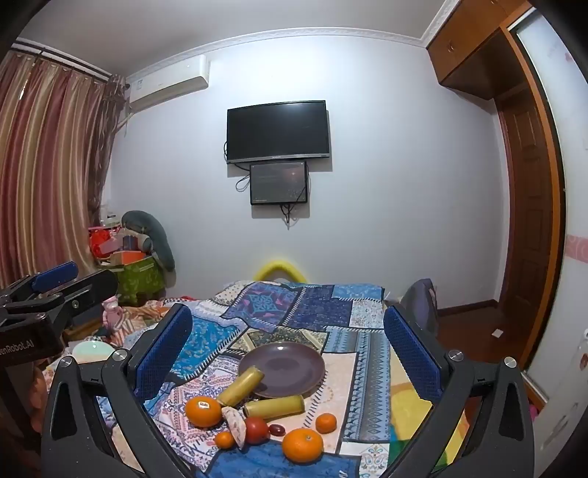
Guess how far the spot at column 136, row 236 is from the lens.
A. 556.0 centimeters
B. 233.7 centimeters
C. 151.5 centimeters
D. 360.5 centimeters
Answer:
C.
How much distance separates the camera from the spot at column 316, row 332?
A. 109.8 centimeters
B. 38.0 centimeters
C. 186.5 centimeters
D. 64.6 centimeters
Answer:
D.
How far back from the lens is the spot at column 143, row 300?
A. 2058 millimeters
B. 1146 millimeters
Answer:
B.
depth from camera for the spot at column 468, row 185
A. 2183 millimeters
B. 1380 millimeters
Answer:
B.
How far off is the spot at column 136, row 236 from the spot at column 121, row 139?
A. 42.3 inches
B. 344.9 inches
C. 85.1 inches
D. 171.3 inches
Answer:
A.
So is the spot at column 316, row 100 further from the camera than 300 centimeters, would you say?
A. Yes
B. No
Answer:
B.
